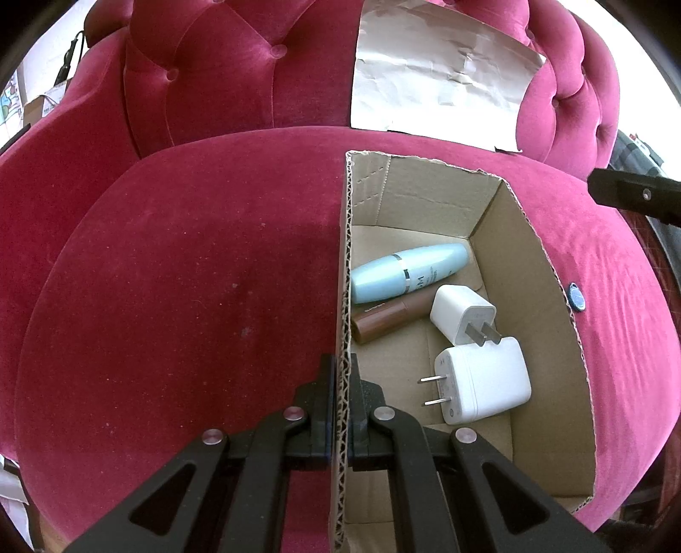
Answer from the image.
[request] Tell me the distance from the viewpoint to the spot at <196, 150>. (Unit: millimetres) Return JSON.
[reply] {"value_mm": 298}
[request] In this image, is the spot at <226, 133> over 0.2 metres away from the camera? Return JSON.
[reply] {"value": true}
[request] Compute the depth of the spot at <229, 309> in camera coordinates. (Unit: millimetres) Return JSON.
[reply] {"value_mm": 164}
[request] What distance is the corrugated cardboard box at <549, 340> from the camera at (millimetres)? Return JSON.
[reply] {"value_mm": 106}
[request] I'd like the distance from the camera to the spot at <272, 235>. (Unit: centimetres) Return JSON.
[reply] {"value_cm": 20.1}
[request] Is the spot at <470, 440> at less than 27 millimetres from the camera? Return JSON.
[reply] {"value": false}
